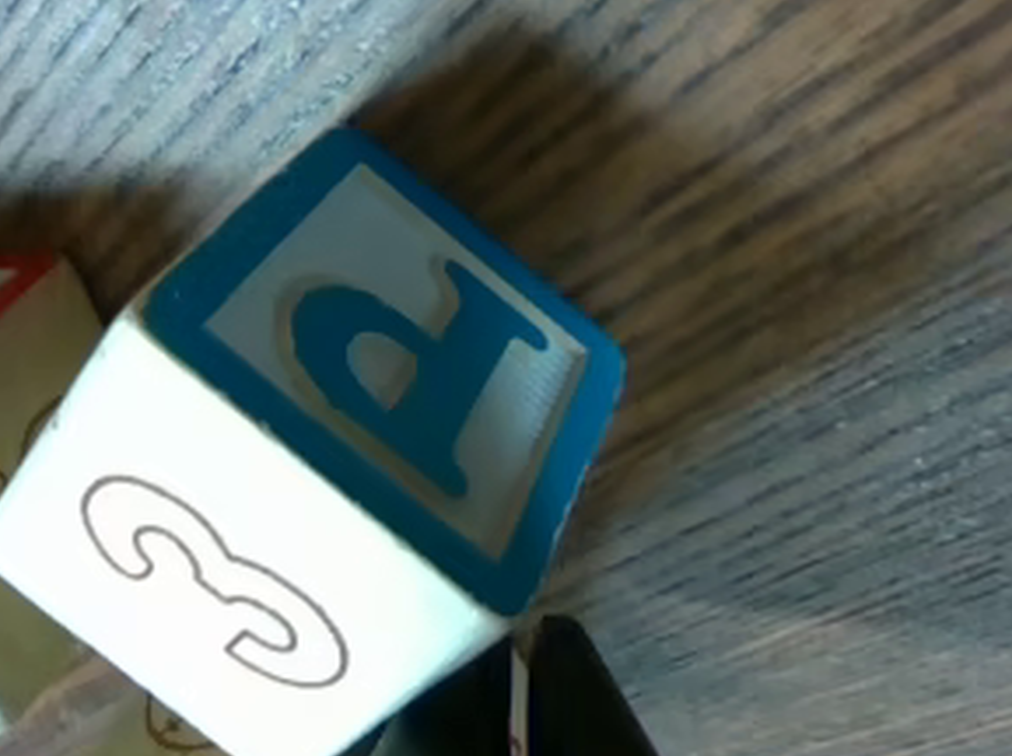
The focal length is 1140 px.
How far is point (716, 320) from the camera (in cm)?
8.7
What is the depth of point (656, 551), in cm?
10.2
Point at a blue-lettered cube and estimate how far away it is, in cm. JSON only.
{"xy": [285, 512], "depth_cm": 7.2}
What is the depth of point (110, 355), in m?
0.07
